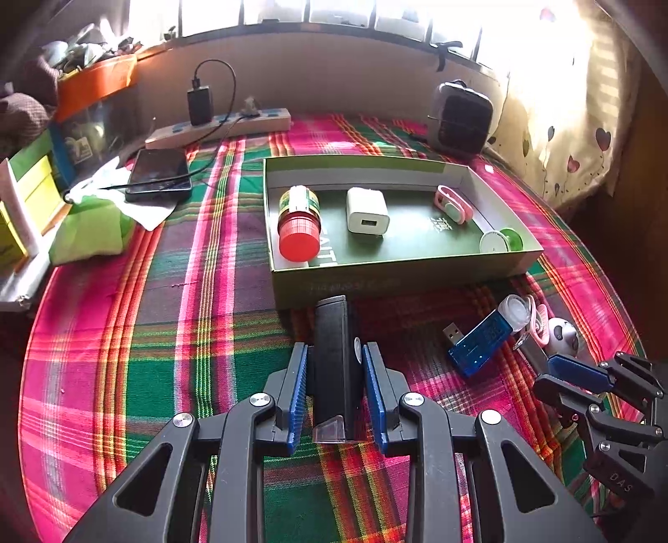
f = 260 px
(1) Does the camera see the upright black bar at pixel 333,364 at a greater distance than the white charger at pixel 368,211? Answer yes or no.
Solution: No
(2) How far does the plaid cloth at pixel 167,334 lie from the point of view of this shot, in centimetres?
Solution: 13.6 cm
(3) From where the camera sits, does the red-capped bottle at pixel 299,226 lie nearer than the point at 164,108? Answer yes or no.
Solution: Yes
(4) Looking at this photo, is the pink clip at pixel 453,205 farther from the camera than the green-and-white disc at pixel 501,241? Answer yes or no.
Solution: Yes
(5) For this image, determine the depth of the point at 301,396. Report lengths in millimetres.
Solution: 90 mm
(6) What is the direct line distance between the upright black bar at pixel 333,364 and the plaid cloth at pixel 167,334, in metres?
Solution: 0.109 m
